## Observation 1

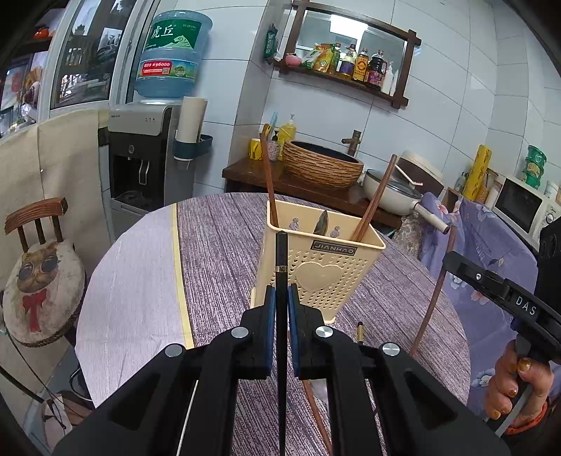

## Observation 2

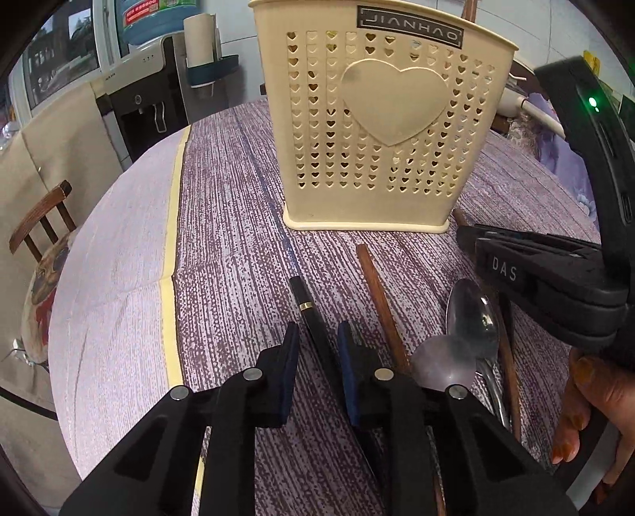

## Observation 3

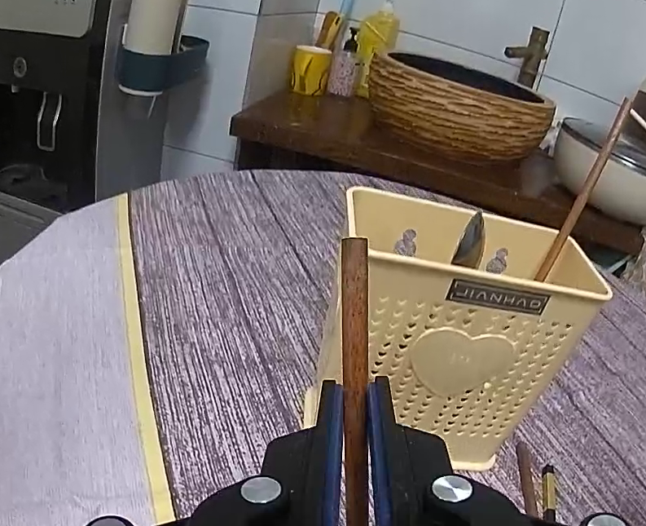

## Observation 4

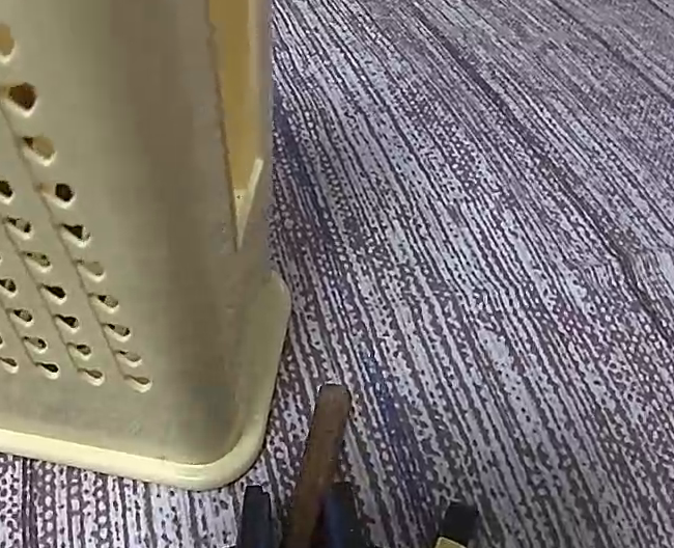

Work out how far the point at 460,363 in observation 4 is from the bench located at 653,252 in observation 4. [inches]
3.1
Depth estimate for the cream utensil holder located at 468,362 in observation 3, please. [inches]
9.9
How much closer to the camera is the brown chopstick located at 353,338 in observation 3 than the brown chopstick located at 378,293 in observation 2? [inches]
1.2
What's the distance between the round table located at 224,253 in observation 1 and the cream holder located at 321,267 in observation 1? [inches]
8.6
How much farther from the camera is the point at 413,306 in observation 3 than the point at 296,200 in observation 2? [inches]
2.8
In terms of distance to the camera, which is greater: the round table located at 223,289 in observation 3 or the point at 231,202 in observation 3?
point at 231,202 in observation 3
